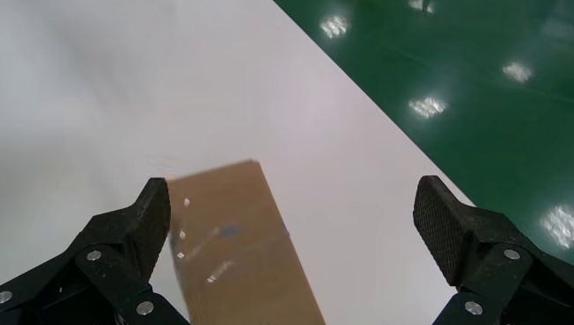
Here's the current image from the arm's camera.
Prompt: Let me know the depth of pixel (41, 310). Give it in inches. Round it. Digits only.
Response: 3

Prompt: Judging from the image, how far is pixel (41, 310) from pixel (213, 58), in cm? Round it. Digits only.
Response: 57

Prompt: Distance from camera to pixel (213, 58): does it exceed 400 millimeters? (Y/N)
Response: Y.

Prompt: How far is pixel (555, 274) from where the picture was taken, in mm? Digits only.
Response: 98

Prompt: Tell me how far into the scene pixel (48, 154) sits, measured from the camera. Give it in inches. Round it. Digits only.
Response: 19

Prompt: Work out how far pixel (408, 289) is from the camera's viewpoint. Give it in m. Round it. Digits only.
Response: 0.40

